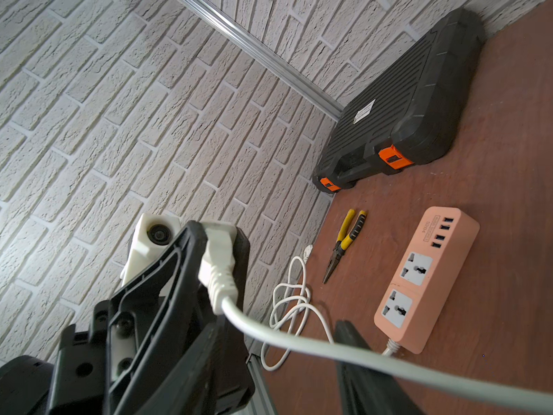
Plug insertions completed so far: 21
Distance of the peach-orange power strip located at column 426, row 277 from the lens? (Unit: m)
0.258 m or so.
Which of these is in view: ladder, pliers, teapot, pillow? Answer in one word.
Pliers
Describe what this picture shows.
A black gripper holds a white plug on a cord over a reddish-brown surface with a power strip, yellow-handled pliers, a coiled white cable and a black case, beside white brick-patterned walls.
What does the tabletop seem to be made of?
It seems to be made of wood or a wood-look laminate.
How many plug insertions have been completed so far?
So far, 21 plug insertions have been completed.
